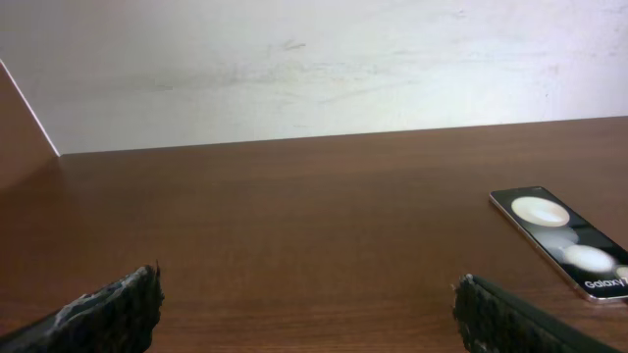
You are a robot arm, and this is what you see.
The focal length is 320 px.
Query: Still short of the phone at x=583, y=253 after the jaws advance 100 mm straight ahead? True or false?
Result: true
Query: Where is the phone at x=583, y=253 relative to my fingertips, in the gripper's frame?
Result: You'd move 26.4 cm to the right, 13.1 cm down and 17.5 cm forward.
